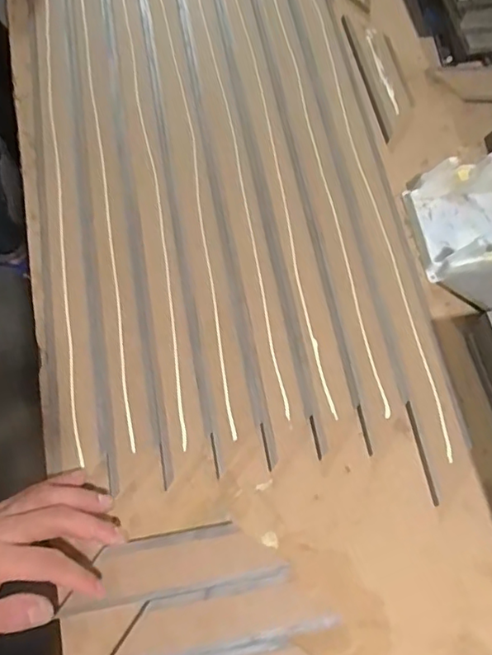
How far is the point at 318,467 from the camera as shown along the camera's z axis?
491 mm

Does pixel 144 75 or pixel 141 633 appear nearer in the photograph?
pixel 141 633

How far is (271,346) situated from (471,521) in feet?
0.752

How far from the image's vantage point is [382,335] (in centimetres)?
55.5

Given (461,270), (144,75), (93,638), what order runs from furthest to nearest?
(144,75) → (461,270) → (93,638)

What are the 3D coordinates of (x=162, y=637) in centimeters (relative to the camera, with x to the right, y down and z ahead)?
(-6.4, 23.8, 42.3)

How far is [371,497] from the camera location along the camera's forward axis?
486 mm

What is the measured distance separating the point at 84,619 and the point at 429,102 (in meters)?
0.620

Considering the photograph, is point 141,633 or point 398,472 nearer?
point 141,633

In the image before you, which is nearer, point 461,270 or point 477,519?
point 477,519

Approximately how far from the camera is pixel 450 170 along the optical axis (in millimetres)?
578

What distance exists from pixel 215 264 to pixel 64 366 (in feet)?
0.561

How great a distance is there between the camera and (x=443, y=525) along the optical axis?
0.481m

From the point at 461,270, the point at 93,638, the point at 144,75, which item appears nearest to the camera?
the point at 93,638

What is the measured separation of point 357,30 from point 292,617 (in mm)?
623

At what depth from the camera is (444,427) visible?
1.668 feet

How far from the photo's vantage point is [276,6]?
27.33 inches

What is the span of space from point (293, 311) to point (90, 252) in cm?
20.8

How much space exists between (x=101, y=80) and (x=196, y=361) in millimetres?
371

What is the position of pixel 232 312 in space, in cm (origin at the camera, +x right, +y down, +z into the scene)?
(-1.3, -1.4, 53.5)

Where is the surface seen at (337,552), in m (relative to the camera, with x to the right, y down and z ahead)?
(0.076, 0.187, 0.466)

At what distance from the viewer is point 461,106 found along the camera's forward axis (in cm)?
65.5

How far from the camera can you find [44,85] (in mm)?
637
